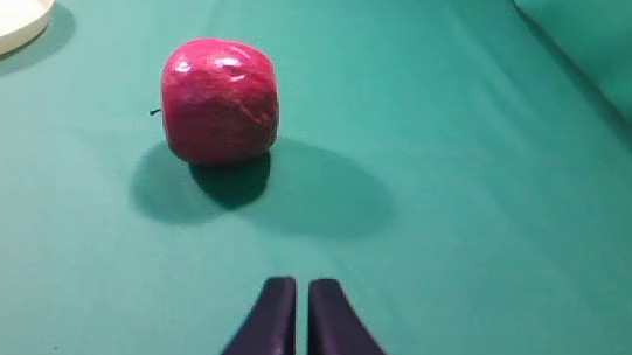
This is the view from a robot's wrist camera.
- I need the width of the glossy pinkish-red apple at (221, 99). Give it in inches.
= 2.7
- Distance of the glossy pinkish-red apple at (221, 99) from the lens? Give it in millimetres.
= 325
